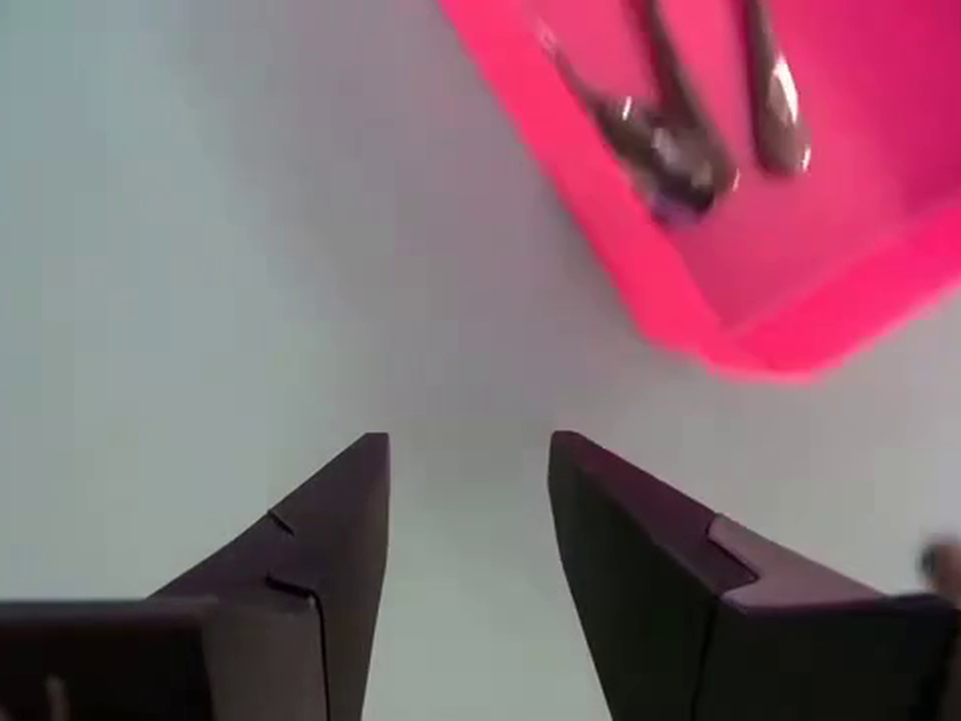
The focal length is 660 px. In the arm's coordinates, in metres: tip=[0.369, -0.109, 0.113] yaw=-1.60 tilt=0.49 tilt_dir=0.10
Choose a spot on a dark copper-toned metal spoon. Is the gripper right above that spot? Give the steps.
Dark copper-toned metal spoon: pixel (783, 151)
Where the gripper would land: (482, 461)
Offset right in the picture: about 0.103 m
Offset up in the picture: about 0.105 m
Picture right, in the arm's axes = (cos(yaw), sin(yaw)) = (cos(-1.60), sin(-1.60)) = (-0.029, -1.000)
Picture up, in the arm's axes = (-sin(yaw), cos(yaw)) = (1.000, -0.029)
Move = offset right * picture right + offset up * picture up = 0.103 * (-0.029, -1.000) + 0.105 * (1.000, -0.029) = (0.102, -0.106) m
New position = tip + move = (0.369, -0.109) + (0.102, -0.106) = (0.471, -0.215) m
Length of the move = sqrt(0.102^2 + (-0.106)^2) = 0.147 m
Lined up (within 0.02 m)? 0.147 >= 0.02, so no
